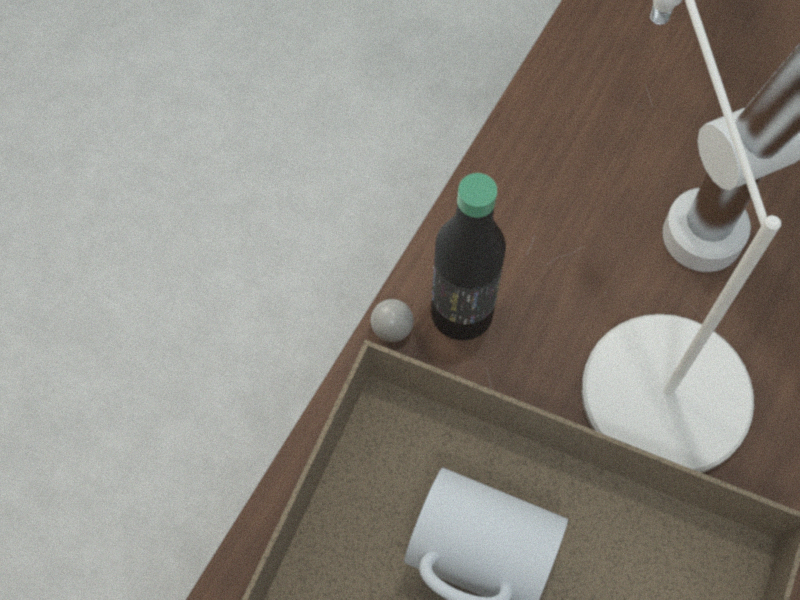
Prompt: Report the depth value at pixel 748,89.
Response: 121.4 cm

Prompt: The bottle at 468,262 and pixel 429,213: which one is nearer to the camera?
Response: The bottle at 468,262

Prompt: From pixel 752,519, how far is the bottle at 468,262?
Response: 33.3 cm

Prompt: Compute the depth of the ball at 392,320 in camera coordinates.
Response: 106.0 cm

